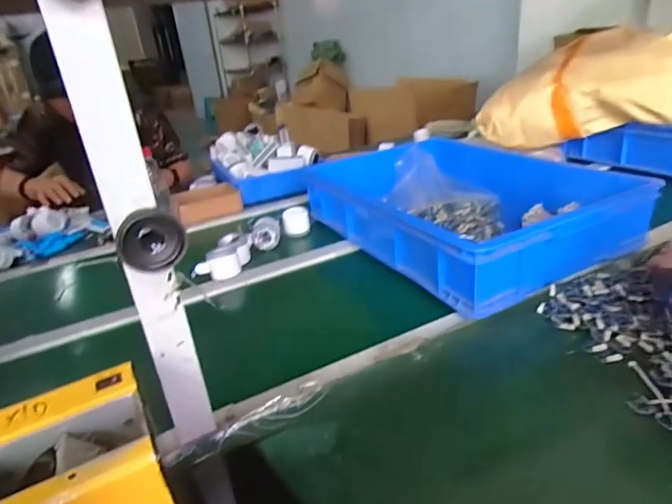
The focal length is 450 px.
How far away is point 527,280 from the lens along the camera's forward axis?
0.662 m

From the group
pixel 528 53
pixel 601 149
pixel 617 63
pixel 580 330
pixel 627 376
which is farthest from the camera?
pixel 528 53

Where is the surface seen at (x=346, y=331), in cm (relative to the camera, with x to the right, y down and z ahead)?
(2.3, 16.4, 92.1)

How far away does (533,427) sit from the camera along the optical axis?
50.0 centimetres

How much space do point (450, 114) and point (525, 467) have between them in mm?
2157

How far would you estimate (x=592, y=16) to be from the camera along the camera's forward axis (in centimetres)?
173.9

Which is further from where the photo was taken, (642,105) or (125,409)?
(642,105)

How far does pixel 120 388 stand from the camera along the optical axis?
0.385m

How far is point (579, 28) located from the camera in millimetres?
1801

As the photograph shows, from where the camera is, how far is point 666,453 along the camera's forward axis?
1.501 ft

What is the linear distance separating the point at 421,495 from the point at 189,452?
0.249 m

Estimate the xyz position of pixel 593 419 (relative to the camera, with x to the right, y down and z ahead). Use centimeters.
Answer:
(28.8, 18.8, 50.0)

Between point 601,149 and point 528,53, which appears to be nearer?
point 601,149

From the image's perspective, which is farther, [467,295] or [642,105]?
[642,105]

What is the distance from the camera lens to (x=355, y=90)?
103.96 inches

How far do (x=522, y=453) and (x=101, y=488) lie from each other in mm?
410

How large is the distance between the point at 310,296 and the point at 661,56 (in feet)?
3.320

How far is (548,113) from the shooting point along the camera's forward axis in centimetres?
114.2

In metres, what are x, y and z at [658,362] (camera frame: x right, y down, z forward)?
(0.381, 0.131, 0.527)

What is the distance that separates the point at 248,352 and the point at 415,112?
1.971 meters

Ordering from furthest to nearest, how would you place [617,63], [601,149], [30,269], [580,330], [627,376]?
[601,149], [617,63], [30,269], [580,330], [627,376]

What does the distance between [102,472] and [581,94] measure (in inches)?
46.45

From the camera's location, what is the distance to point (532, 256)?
0.652 meters
